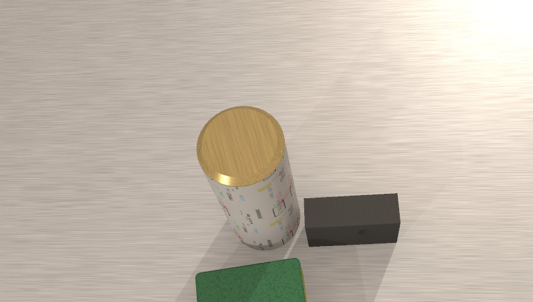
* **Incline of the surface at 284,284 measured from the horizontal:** 0°
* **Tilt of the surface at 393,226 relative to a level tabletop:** 88°
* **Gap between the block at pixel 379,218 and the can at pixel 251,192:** 5 mm
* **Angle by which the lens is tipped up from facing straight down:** 26°
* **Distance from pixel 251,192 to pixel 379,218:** 108 mm
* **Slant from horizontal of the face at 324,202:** 0°
